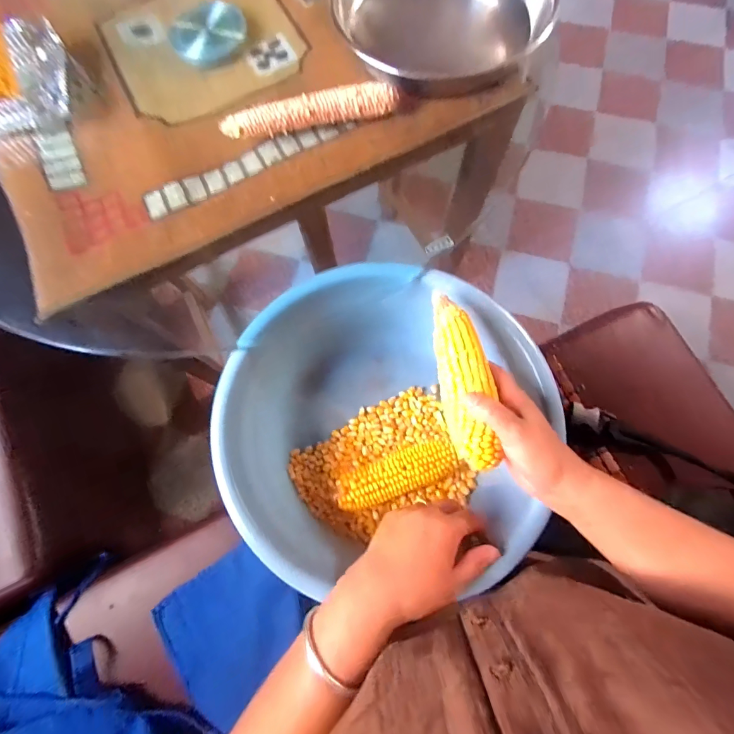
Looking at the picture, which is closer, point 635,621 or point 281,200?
point 635,621

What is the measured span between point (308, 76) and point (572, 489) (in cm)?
59.2

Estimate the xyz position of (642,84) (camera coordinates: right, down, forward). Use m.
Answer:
(0.871, -0.897, 1.209)

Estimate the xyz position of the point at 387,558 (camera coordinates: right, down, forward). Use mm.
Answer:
(17, 162, 337)

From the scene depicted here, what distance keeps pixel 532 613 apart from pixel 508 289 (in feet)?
3.13

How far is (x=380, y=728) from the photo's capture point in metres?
0.25

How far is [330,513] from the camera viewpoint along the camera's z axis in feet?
1.54

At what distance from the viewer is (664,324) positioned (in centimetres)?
60.3

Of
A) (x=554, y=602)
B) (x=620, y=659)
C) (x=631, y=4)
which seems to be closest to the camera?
(x=620, y=659)

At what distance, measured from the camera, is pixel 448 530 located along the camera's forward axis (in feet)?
1.12

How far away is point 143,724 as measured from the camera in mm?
514

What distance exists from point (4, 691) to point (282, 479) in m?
0.51

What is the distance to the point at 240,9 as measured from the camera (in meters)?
0.54

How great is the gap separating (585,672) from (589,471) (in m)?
0.14

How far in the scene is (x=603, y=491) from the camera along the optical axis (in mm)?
319

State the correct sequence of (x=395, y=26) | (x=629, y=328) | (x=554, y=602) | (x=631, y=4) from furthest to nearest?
(x=631, y=4), (x=629, y=328), (x=395, y=26), (x=554, y=602)

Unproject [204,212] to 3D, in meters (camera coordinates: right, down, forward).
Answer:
(-0.200, -0.190, 0.462)

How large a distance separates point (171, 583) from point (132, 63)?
0.75 meters

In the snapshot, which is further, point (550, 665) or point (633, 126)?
point (633, 126)

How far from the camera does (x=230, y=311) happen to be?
1107mm

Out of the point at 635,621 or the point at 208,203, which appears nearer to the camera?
the point at 635,621

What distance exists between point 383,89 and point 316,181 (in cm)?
13.2

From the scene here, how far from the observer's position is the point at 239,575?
0.56 m
